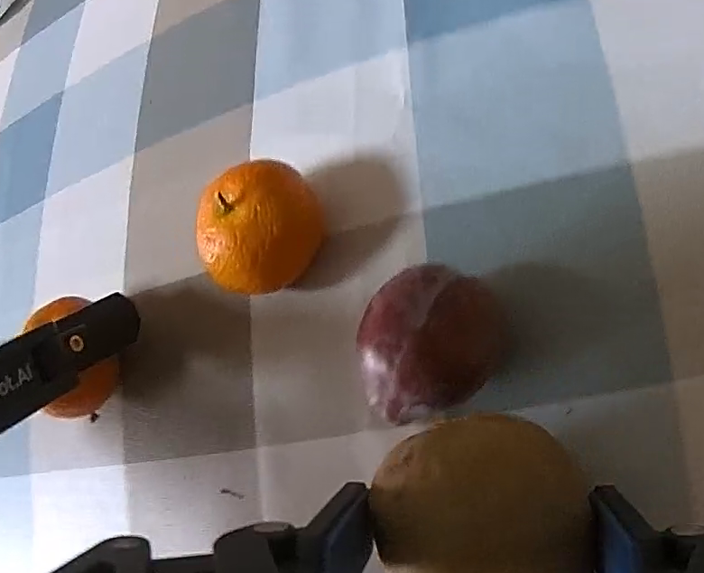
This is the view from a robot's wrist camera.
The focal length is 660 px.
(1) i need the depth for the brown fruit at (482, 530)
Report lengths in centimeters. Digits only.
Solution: 11.5
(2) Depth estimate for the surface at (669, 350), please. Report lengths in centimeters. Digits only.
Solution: 15.9
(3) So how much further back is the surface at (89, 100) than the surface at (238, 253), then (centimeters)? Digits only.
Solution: 11.1
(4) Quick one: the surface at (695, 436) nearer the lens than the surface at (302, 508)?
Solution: Yes
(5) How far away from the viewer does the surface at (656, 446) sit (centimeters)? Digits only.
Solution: 15.4
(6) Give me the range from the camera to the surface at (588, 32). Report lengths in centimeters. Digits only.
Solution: 19.3
